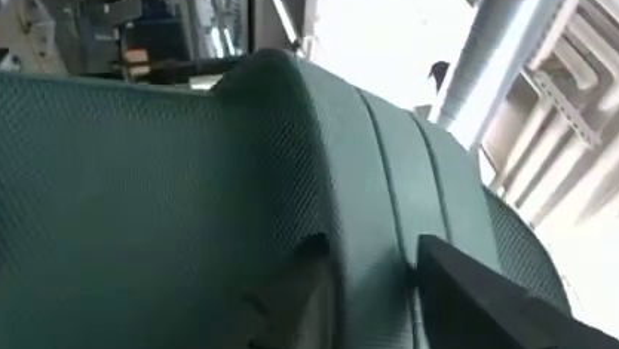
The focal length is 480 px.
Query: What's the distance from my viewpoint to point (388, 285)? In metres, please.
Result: 0.098 metres
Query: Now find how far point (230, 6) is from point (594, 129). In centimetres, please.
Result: 395.0 centimetres
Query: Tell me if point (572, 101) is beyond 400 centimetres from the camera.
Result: No
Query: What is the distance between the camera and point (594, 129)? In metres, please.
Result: 2.317 metres
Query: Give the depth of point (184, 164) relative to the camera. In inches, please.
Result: 4.5 inches
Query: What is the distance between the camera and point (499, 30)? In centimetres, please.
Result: 226.8 centimetres
